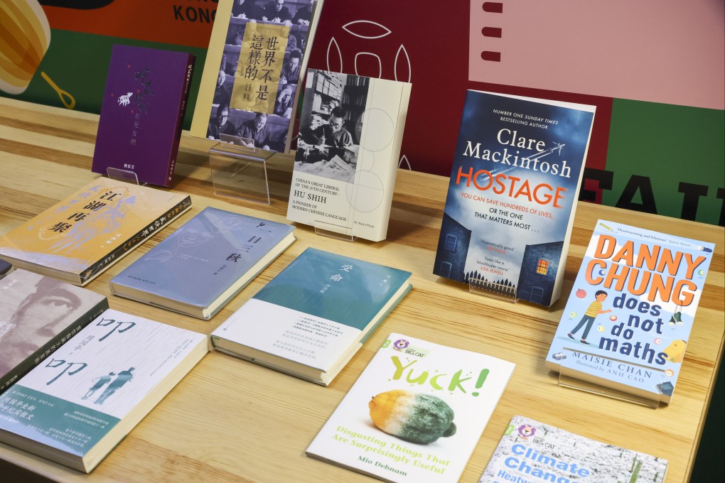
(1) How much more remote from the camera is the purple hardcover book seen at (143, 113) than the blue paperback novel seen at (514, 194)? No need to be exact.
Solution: The purple hardcover book seen at (143, 113) is 0.25 metres farther back.
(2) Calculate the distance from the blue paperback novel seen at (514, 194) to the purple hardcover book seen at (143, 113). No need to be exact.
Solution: Roughly 0.57 metres in a straight line.
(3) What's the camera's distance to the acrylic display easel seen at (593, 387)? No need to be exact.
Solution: The acrylic display easel seen at (593, 387) sits about 1.15 metres away.
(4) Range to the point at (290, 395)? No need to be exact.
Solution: The point at (290, 395) sits about 1.14 metres away.
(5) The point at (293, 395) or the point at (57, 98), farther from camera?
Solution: the point at (57, 98)
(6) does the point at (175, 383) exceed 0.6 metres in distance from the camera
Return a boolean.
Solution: True
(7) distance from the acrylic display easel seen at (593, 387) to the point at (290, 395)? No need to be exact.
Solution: 0.33 metres
